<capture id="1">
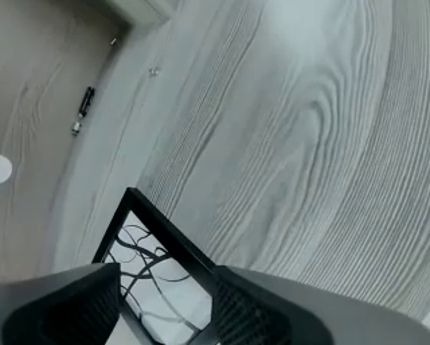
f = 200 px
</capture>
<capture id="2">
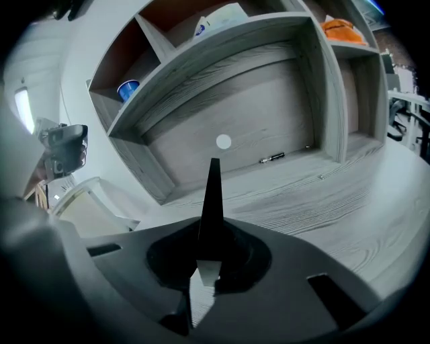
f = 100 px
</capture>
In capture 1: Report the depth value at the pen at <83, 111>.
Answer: Approximately 0.288 meters.
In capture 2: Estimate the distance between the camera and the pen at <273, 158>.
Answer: Its depth is about 0.315 meters.
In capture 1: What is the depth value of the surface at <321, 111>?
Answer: The surface at <321, 111> sits about 0.135 meters away.
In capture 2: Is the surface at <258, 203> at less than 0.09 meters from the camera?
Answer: No.
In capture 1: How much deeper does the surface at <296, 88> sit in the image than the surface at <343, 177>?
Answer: The surface at <296, 88> is farther by 0.021 meters.
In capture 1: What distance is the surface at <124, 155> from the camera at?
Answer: The depth is 0.224 meters.
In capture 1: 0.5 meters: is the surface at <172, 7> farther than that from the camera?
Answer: No.
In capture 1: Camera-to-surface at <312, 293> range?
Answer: 0.065 meters from the camera.
